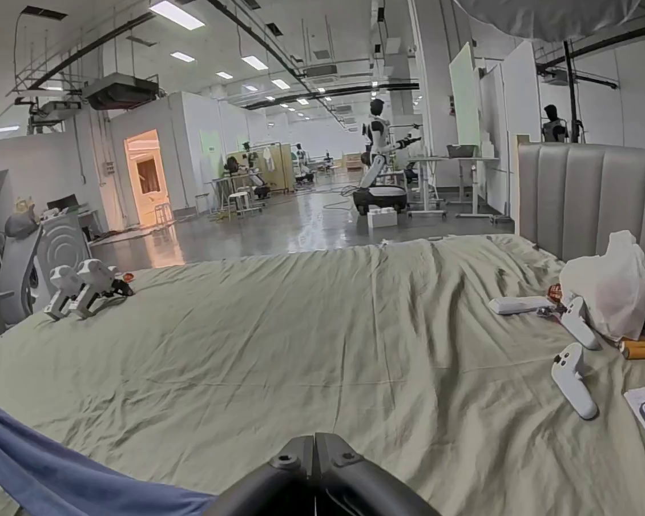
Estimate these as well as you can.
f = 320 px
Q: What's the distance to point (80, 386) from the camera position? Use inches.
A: 20.1 inches
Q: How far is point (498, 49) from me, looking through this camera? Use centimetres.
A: 511.7 centimetres
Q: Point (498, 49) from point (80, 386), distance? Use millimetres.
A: 7614 millimetres
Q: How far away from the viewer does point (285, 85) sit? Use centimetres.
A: 724.9 centimetres
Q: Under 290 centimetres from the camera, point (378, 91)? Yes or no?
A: no
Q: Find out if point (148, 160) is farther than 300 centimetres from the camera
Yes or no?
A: yes
